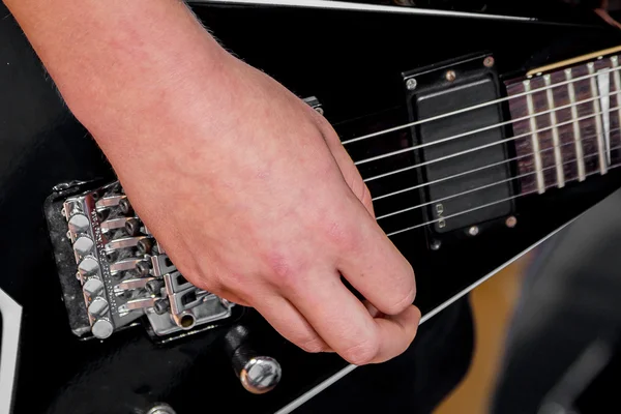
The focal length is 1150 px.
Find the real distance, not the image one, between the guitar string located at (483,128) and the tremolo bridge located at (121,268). 194 mm
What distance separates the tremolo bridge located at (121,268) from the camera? 525 mm
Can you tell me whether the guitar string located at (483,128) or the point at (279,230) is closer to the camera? the point at (279,230)
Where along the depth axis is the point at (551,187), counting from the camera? 604 mm
